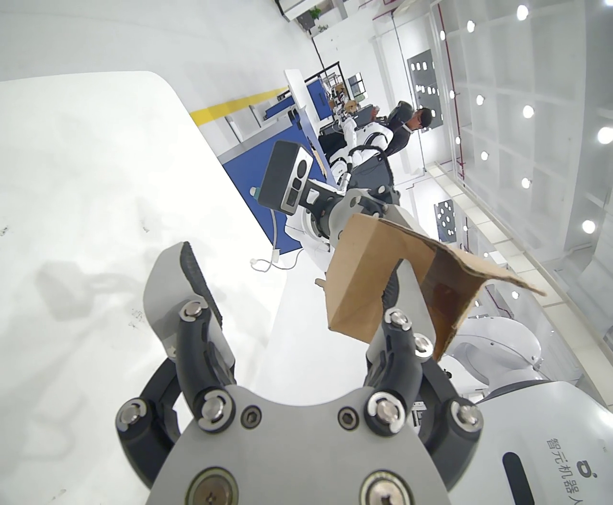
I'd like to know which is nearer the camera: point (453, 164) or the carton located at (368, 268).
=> the carton located at (368, 268)
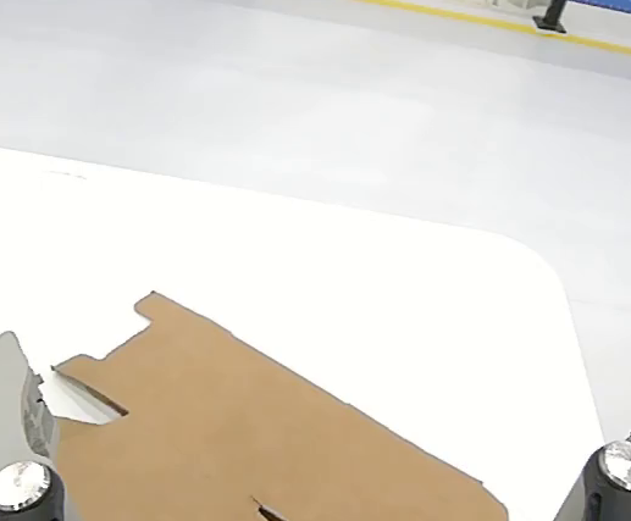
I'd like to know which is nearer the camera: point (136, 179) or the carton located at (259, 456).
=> the carton located at (259, 456)
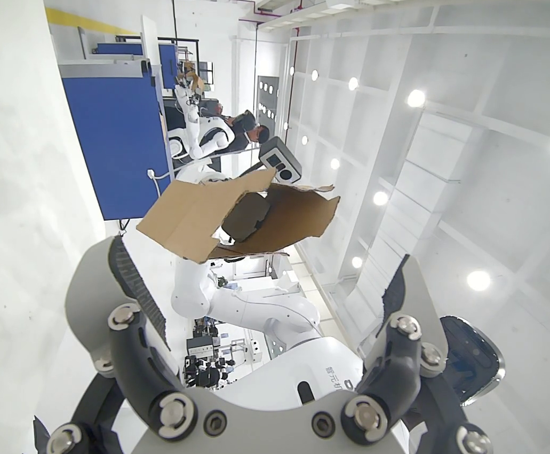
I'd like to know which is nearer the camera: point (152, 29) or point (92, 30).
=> point (152, 29)
